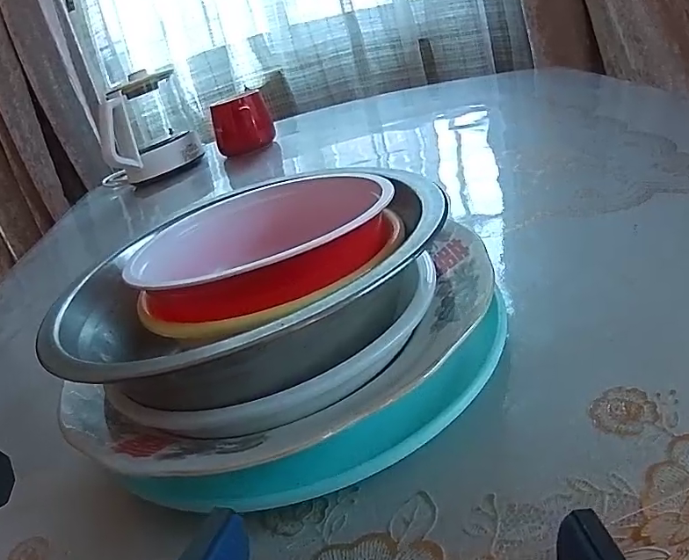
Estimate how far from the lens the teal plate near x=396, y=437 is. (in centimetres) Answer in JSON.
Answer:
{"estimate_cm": 17.4}
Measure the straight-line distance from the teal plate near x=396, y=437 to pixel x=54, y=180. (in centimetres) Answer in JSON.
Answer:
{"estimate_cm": 119.2}
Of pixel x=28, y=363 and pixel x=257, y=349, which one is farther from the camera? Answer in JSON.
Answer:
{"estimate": "pixel x=28, y=363"}
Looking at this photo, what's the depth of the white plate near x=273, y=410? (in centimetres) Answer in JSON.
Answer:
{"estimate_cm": 17.8}
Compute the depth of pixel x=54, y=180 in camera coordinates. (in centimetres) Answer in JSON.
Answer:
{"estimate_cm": 110.4}
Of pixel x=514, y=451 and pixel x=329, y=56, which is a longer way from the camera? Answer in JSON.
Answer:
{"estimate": "pixel x=329, y=56"}
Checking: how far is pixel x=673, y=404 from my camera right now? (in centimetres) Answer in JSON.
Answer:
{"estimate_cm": 17.1}
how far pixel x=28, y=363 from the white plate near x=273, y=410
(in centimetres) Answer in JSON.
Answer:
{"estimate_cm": 28.5}
